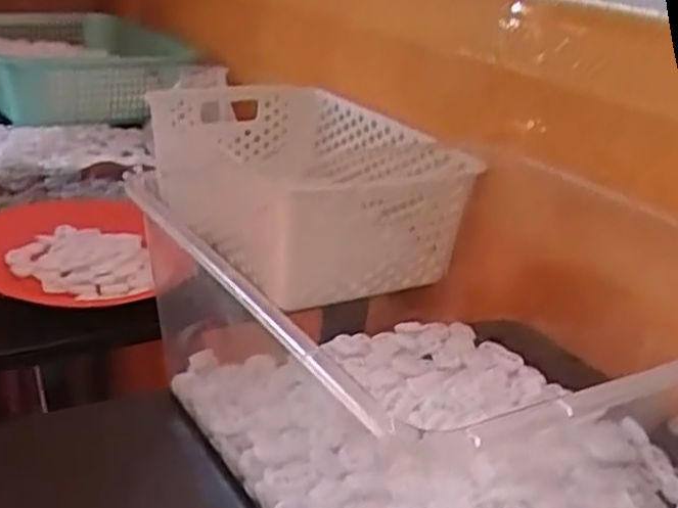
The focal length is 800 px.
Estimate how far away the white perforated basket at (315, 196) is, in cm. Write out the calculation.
Opposite edges: (146, 101), (458, 229)
Physical size ~ 33.9 cm
Size in pixels = sqrt((458 - 146)**2 + (229 - 101)**2) = 337 px
Distance from the camera = focal length * physical size / size in pixels = 800 * 33.9 / 337 = 80.5 cm
